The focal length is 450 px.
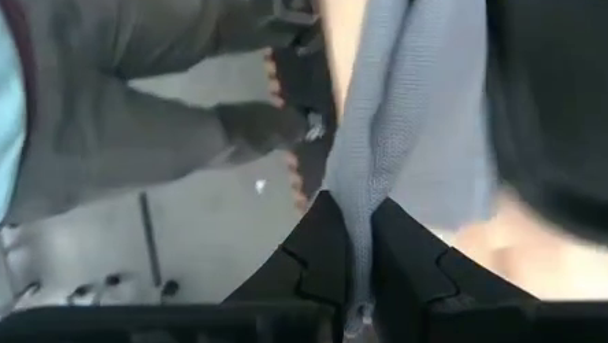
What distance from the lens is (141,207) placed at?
81.42 inches

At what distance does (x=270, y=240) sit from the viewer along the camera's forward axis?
1.559 m

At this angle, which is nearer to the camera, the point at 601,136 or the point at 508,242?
the point at 601,136

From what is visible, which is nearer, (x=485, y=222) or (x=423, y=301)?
(x=423, y=301)

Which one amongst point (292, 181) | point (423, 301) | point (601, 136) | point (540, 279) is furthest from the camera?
point (292, 181)

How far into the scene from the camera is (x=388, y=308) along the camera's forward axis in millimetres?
79

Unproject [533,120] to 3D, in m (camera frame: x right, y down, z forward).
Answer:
(0.140, -0.031, 0.265)

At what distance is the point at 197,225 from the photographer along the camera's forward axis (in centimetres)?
181.3

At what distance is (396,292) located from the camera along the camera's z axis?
0.238ft

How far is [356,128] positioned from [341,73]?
25.5cm

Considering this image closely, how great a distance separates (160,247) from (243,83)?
35.86 inches

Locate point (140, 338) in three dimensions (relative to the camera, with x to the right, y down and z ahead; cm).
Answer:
(-1.3, 1.3, 3.7)

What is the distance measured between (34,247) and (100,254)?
2.787 ft

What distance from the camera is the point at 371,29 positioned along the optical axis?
0.104 metres

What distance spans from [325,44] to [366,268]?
0.293 metres

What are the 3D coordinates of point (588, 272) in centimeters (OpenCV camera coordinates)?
(16.8, 5.9, 26.1)

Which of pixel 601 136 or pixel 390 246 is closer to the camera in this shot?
pixel 390 246

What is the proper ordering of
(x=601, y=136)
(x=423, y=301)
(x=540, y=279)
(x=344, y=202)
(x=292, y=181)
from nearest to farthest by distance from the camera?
(x=423, y=301)
(x=344, y=202)
(x=601, y=136)
(x=540, y=279)
(x=292, y=181)

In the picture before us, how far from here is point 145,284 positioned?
83.87 inches

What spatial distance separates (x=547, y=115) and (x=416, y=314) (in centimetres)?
24.3

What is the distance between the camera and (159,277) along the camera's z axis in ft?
6.673

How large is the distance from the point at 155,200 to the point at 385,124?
200.2cm

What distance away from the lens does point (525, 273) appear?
0.932ft
